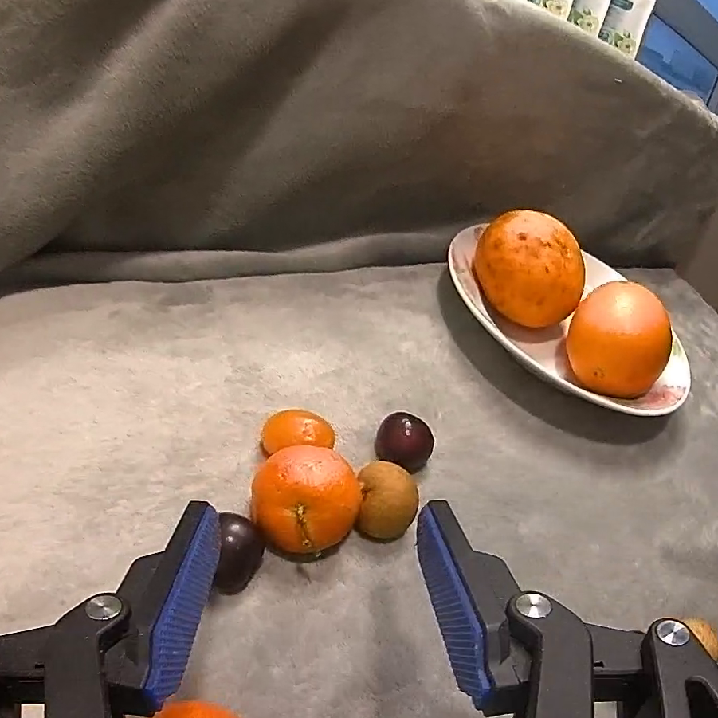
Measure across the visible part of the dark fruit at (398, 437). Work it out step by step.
Actual size ≈ 2.4 cm
Opposite edges: (377, 428), (431, 452)
Apparent size = √((431 − 377)² + (452 − 428)²) = 59 px
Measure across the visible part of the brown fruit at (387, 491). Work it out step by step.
Actual size ≈ 2.8 cm
Opposite edges: (387, 540), (388, 462)
Apparent size = √((388 − 387)² + (540 − 462)²) = 78 px
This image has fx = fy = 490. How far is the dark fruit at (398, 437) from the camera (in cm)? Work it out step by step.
Depth = focal length × actual size ÷ apparent size = 490 × 2.4 ÷ 59 = 19.9 cm
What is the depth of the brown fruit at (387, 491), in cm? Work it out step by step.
Depth = focal length × actual size ÷ apparent size = 490 × 2.8 ÷ 78 = 17.6 cm
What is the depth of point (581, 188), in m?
0.330
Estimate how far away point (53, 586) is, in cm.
13.6
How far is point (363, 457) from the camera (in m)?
0.199
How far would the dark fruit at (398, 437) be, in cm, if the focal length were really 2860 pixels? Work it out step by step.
Depth = focal length × actual size ÷ apparent size = 2860 × 2.4 ÷ 59 = 116.3 cm
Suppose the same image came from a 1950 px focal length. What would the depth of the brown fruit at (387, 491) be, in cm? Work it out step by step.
Depth = focal length × actual size ÷ apparent size = 1950 × 2.8 ÷ 78 = 70.0 cm
